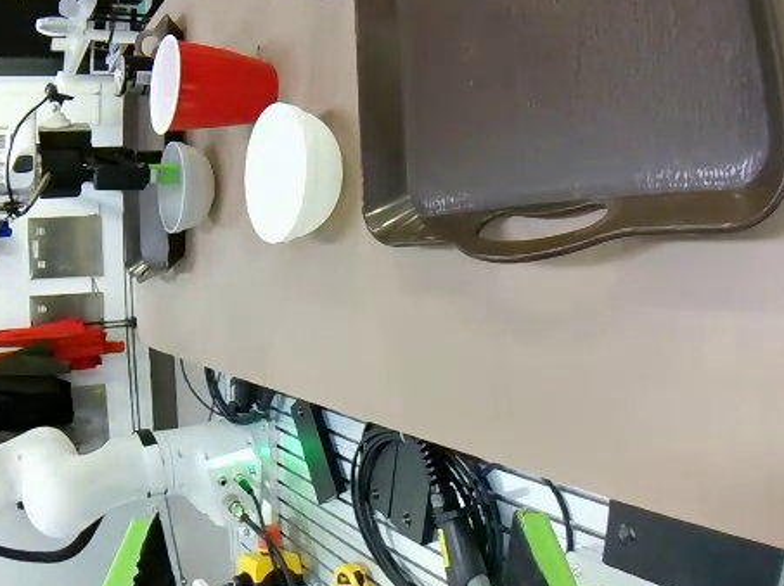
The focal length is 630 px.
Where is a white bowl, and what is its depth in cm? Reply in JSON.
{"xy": [295, 161], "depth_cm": 45.6}
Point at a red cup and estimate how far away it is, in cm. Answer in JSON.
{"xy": [206, 87], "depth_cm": 52.6}
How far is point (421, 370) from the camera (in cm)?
42.9
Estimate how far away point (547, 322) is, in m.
0.33
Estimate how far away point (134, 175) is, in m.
0.71
